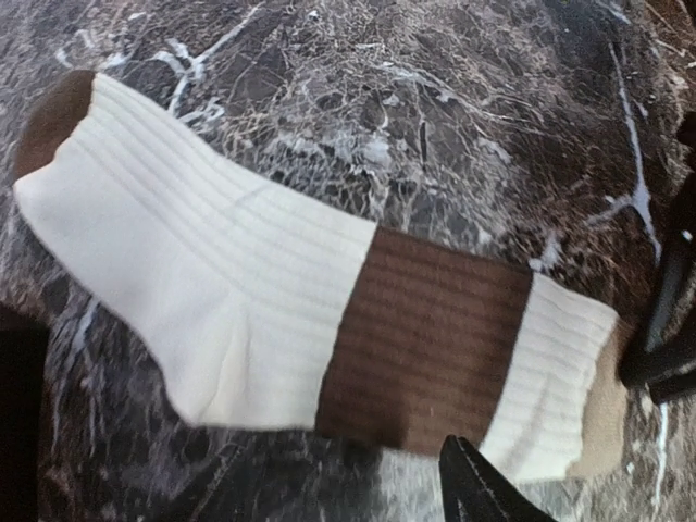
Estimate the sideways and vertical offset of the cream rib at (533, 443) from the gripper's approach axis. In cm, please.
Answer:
The gripper should go 7.4 centimetres right and 2.7 centimetres down.
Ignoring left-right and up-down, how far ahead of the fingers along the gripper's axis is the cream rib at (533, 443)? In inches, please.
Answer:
0.8 inches or so.
